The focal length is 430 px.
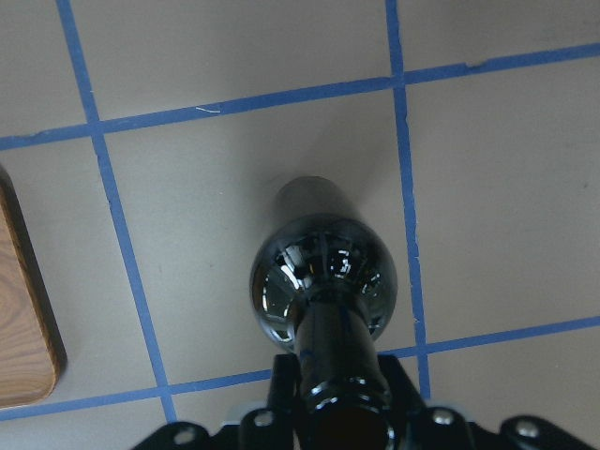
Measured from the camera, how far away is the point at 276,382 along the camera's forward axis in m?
0.137

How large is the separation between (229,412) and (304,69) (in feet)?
1.033

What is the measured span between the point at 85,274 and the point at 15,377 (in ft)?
0.400

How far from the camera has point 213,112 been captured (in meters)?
0.345

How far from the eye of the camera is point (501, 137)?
14.09 inches

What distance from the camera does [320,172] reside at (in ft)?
1.180

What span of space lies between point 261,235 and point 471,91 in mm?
207

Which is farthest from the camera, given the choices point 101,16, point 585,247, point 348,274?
point 585,247

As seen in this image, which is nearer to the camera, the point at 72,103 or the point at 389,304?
the point at 389,304

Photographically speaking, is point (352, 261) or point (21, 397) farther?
point (21, 397)

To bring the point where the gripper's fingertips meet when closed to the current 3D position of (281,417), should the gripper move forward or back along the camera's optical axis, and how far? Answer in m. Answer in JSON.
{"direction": "back", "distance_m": 0.045}

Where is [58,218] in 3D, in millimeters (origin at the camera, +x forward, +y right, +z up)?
(361, -203, 7)

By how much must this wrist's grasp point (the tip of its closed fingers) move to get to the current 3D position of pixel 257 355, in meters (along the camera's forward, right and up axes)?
(0.238, -0.054, -0.060)

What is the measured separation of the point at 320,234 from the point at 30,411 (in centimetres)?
37.1

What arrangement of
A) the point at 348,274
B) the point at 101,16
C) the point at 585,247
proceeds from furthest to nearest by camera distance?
the point at 585,247
the point at 101,16
the point at 348,274

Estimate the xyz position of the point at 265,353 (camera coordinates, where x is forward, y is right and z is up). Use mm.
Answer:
(398, -34, -116)

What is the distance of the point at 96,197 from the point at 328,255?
248 mm

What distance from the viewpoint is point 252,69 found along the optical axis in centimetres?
33.9

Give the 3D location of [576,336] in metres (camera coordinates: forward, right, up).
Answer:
(0.405, 0.255, -0.102)

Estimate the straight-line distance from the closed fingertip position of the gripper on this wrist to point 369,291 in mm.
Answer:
48

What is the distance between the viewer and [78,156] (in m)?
0.350

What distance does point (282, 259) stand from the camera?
7.80 inches

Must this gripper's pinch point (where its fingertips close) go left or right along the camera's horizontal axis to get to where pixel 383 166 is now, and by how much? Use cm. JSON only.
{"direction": "right", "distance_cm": 5.5}

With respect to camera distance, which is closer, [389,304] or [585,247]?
[389,304]

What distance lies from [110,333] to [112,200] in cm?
12.1

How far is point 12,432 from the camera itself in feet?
1.337

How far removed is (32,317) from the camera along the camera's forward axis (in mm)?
378
